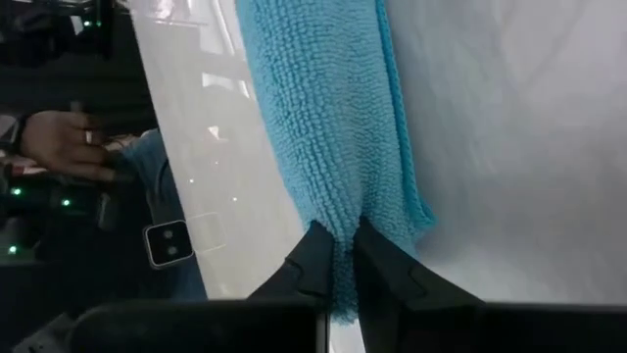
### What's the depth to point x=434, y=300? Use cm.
5.8 cm

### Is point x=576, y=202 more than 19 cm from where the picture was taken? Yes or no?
No

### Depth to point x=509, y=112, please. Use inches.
3.6 in

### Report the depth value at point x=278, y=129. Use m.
0.098 m

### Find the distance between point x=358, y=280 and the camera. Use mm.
91 mm

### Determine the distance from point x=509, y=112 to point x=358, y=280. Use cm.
6.5 cm

